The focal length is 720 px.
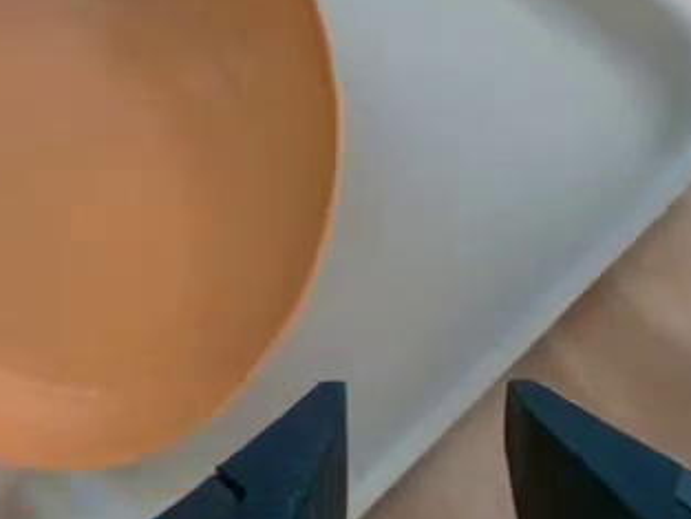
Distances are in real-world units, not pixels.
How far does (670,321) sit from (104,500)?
0.254 m

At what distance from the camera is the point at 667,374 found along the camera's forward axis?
287mm

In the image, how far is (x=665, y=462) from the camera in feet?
0.249

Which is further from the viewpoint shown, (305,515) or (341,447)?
(341,447)

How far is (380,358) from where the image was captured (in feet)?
1.019

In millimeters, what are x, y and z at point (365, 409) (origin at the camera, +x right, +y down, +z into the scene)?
(9, 64, 304)

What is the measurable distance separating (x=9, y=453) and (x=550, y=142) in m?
0.259

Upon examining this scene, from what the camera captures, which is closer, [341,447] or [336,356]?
[341,447]

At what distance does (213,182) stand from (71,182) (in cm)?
5.5

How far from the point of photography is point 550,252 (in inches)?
12.21

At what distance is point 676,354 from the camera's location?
28.9 centimetres

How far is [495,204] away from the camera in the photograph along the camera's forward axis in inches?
12.82

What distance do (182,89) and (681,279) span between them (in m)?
0.219

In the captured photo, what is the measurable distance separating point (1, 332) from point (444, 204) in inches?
7.61

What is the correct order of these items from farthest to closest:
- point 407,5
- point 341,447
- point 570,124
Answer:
point 407,5, point 570,124, point 341,447

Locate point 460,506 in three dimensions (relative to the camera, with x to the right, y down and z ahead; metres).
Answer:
(0.046, 0.100, 0.284)

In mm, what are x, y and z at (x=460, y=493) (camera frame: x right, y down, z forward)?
(47, 95, 286)

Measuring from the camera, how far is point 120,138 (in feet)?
0.926

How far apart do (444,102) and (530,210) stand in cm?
7.0

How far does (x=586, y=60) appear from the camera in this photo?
34.3 centimetres

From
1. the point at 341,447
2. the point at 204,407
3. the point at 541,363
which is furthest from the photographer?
the point at 541,363

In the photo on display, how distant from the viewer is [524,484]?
0.308ft

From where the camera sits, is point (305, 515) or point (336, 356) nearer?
point (305, 515)
